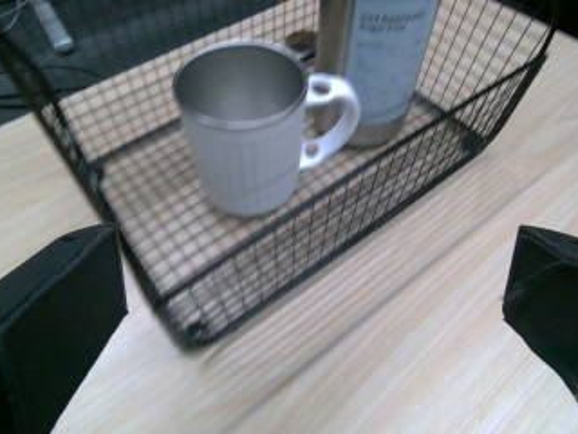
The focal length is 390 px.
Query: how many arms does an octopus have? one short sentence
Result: An octopus has eight arms.
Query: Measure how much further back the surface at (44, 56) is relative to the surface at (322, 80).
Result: approximately 118.0 centimeters
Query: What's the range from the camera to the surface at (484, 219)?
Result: approximately 33.0 centimeters
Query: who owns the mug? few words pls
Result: Can't tell from the photo.
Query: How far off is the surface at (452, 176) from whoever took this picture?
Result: approximately 35.5 centimeters
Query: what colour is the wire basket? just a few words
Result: Black
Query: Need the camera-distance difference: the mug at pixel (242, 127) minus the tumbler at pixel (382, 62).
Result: approximately -4.9 centimeters
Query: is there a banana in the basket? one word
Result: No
